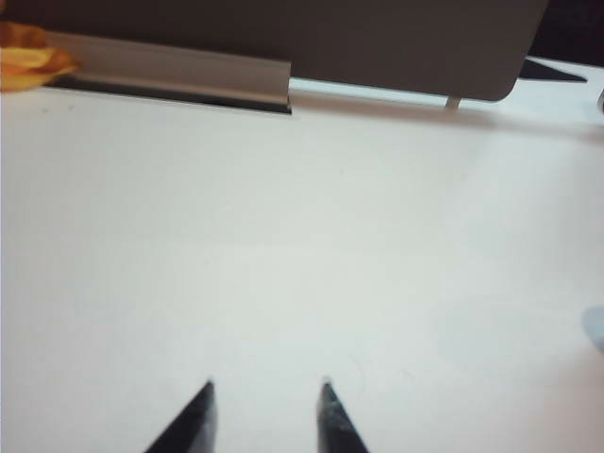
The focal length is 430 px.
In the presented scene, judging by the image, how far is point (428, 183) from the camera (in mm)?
523

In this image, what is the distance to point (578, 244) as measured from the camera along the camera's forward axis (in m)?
0.450

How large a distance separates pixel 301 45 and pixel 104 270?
537mm

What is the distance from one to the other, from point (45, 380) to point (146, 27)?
596 millimetres

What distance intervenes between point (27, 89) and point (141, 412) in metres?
0.543

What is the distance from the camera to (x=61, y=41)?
0.645 meters

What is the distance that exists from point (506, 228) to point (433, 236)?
0.092m

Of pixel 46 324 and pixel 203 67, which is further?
pixel 203 67

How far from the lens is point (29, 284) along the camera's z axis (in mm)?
292

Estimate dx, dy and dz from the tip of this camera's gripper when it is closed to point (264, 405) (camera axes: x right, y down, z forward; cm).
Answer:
(-1.6, 6.2, 14.7)

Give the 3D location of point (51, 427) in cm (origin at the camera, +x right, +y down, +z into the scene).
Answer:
(-12.9, 10.0, 21.4)

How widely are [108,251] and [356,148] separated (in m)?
0.354

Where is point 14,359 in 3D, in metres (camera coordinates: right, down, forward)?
(-0.167, 0.074, 0.243)

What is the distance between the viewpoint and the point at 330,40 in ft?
2.336

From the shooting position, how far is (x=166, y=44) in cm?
68.1

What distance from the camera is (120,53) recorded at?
0.664 metres

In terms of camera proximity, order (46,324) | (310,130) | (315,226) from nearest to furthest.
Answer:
(46,324) < (315,226) < (310,130)

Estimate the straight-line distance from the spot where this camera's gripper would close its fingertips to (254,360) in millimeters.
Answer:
180

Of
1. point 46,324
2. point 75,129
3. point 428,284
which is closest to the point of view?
point 46,324

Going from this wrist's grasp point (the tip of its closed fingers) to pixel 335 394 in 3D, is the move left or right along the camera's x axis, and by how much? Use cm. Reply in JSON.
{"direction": "right", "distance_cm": 2.4}

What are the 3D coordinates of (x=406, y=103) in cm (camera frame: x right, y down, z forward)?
(17.9, -23.2, 80.1)

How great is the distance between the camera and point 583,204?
0.539m

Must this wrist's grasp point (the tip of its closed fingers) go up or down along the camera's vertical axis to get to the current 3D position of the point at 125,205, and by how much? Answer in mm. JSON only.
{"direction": "up", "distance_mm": 58}

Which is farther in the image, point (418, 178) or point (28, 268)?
point (418, 178)

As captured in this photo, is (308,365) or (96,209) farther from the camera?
(96,209)

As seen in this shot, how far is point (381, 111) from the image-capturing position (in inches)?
29.05

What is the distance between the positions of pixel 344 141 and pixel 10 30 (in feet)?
1.698
